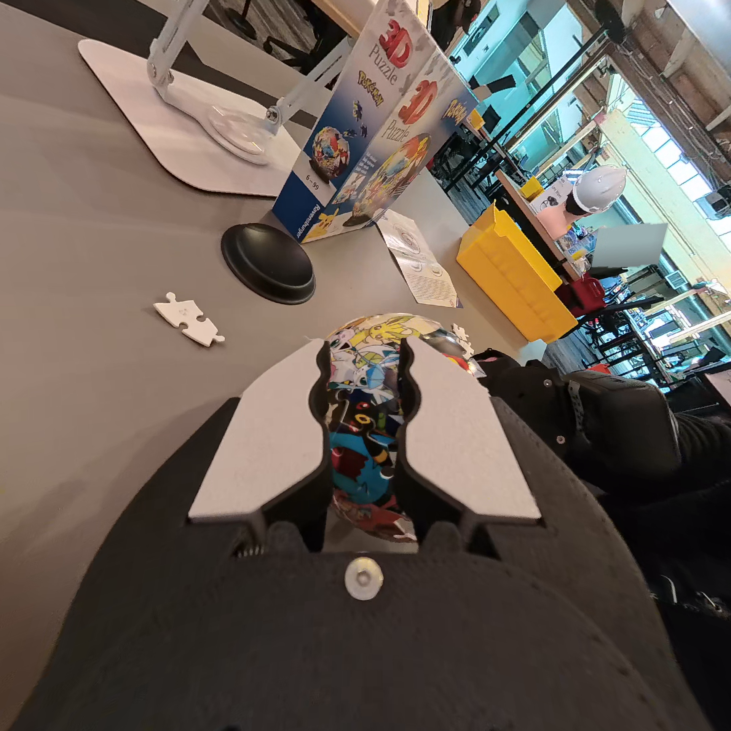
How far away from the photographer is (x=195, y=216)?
25.7 centimetres

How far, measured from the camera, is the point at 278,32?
2.695m

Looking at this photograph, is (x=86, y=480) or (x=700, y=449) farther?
(x=700, y=449)

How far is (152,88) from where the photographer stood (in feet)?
0.969

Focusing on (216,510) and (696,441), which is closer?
(216,510)

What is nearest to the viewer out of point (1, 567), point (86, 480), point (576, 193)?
point (1, 567)

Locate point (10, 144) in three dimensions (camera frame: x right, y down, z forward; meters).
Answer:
(-0.220, -0.137, 0.190)

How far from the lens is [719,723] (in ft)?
0.617

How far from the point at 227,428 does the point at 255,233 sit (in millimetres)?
243

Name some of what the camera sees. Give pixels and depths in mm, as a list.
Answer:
- grey table [79,237]: 189 mm

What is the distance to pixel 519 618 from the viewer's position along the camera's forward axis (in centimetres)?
4.5

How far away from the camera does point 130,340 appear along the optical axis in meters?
0.180

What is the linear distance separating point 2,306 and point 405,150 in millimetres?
342

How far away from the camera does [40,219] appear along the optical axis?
0.593 feet

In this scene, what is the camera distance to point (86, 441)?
147 millimetres

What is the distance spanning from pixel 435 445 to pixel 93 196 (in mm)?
276

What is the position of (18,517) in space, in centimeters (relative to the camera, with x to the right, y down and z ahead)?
(-13.9, 6.1, 12.3)

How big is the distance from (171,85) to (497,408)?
0.437m
